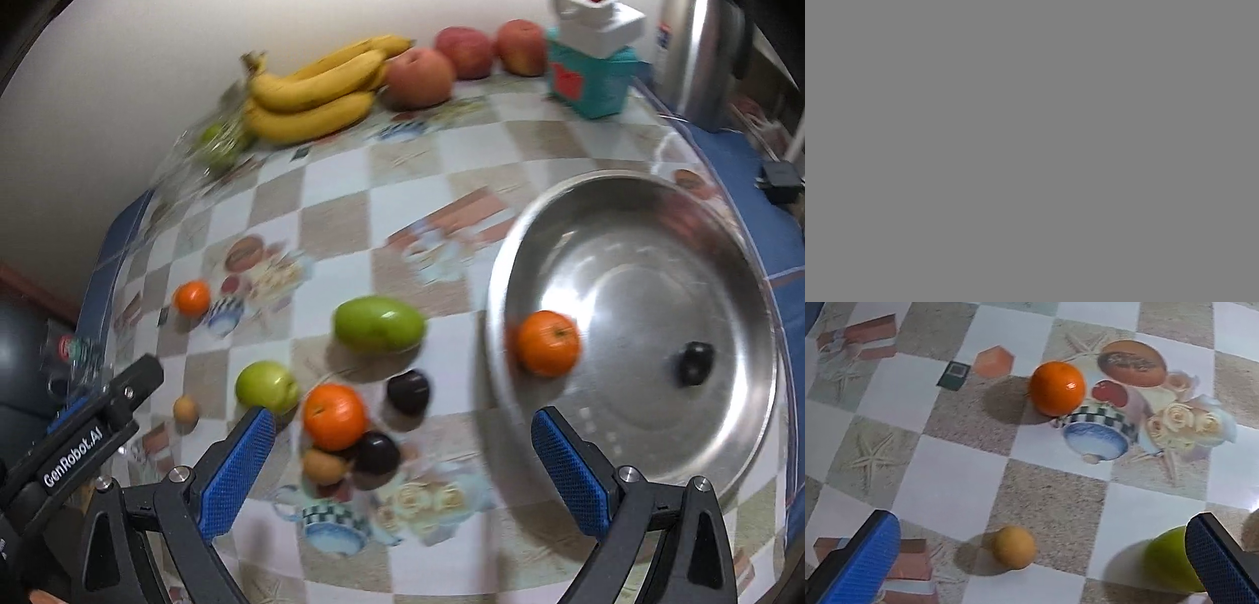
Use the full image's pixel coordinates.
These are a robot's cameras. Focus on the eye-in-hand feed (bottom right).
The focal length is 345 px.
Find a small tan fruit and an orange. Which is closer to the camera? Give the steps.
Small tan fruit: at (1013, 548), depth ~ 17.4 cm
Orange: at (1057, 388), depth ~ 20.8 cm
Depths: 17.4 < 20.8
Closer to the camera: small tan fruit
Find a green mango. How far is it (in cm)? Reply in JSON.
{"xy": [1172, 560], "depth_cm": 15.7}
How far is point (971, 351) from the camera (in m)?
0.261
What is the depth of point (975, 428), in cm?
23.1
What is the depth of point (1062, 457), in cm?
21.8
